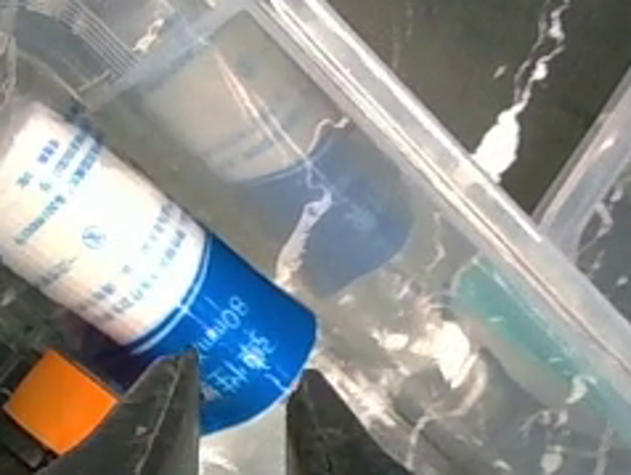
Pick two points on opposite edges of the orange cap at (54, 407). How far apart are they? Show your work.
Real size ≈ 1.7 cm
Edge pixels: (31, 435), (86, 370)
Size in the image = sqrt((86 - 31)^2 + (435 - 370)^2) = 85 px
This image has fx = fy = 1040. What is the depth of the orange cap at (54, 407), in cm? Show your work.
Depth = focal length * real size / size in the image = 1040 * 1.7 / 85 = 20.8 cm
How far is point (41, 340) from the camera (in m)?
0.241
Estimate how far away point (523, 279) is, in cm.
14.2
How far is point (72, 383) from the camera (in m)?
0.210
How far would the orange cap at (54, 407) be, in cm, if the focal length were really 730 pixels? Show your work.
Depth = focal length * real size / size in the image = 730 * 1.7 / 85 = 14.6 cm
